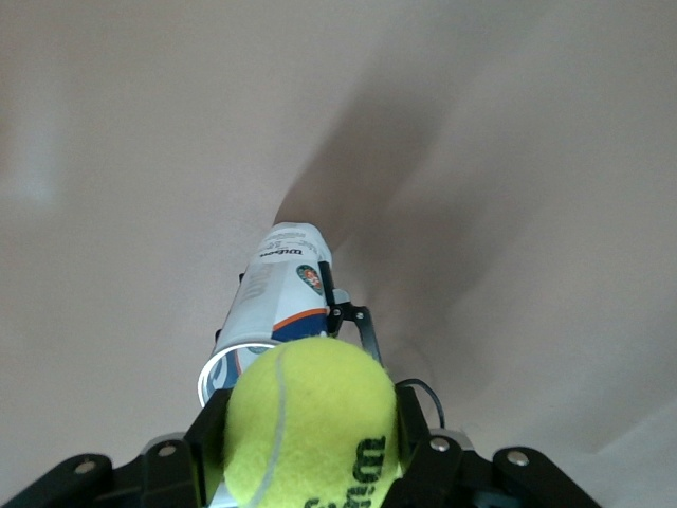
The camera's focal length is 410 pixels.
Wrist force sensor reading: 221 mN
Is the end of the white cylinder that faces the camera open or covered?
The end facing the camera is open.

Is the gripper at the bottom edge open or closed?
Open, around an object

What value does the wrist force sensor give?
The wrist force sensor reads 221 mN.

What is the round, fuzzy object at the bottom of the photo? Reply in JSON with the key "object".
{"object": "tennis ball"}

Report the depth value at pixel (20, 256). Round it.
19 inches.

Checking: how far is pixel (33, 338) from the ball seen at (312, 423)? Round it.
23 inches.

camera distance: pixel (104, 448) less than pixel (188, 324)? (yes/no)
No.

Would you say the ball seen at (312, 423) lies more than 1.9 inches from where the camera is? (yes/no)
Yes.

